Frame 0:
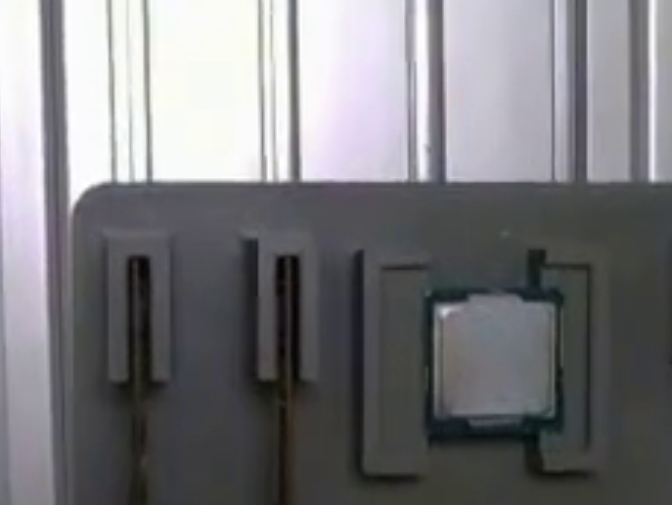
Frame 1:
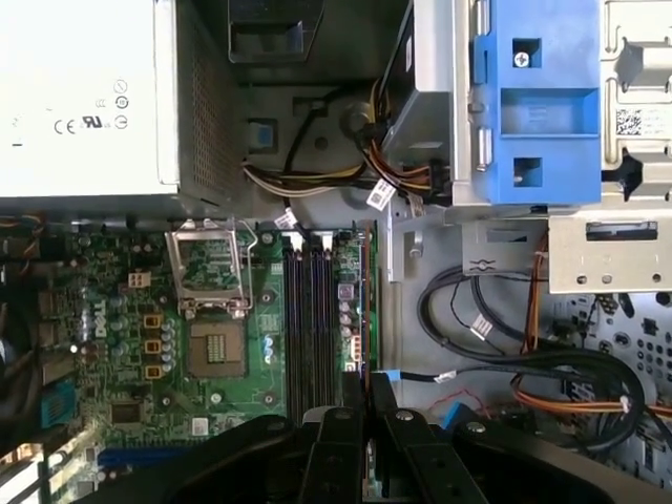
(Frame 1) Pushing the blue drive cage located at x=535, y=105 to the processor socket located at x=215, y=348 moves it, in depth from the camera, farther
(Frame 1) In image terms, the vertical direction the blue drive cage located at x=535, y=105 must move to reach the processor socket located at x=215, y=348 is down.
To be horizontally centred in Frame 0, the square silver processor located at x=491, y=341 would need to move left.
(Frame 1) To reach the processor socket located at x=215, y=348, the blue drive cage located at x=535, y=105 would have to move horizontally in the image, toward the left.
